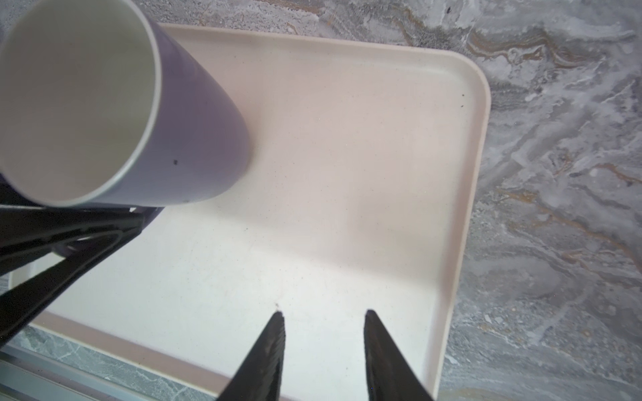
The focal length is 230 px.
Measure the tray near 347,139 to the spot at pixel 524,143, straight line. 12.6 cm
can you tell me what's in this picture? a purple cup with a pale inside is held by dark gripper fingers over a cream tray on a grey marbled surface, with two more dark finger tips at the bottom edge.
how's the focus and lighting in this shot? the light is soft and fairly even, and the picture is a bit soft and grainy.
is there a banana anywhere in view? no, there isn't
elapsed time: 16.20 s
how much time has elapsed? 16.20 s
